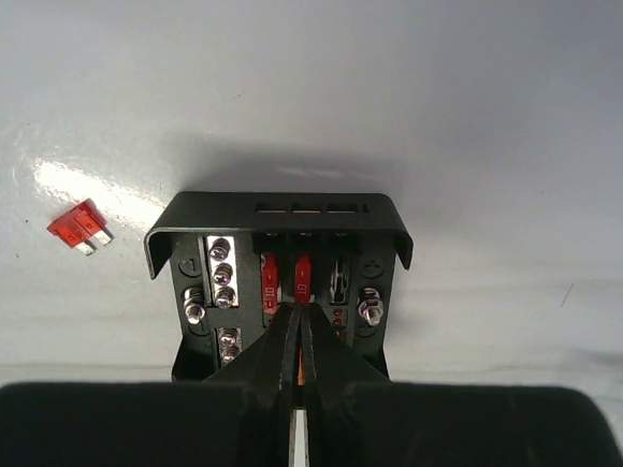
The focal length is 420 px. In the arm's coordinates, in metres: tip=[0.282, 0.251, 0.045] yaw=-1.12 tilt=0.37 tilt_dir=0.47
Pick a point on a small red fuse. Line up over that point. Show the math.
Small red fuse: at (80, 224)
Going straight down, the gripper lands at: (295, 264)
Offset right in the image ≈ -0.084 m
Offset up in the image ≈ 0.021 m
Image right, in the arm's axes = (cos(yaw), sin(yaw)) = (cos(-1.12), sin(-1.12)) = (0.436, -0.900)
Image up, in the arm's axes = (-sin(yaw), cos(yaw)) = (0.900, 0.436)
Move = offset right × image right + offset up × image up = -0.084 × (0.436, -0.900) + 0.021 × (0.900, 0.436) = (-0.018, 0.085) m
Goal = tip + move = (0.282, 0.251) + (-0.018, 0.085) = (0.264, 0.336) m
Distance to move = √((-0.018)² + 0.085²) = 0.087 m
Lined up before the move (within 0.02 m)? 0.087 ≥ 0.02, so no
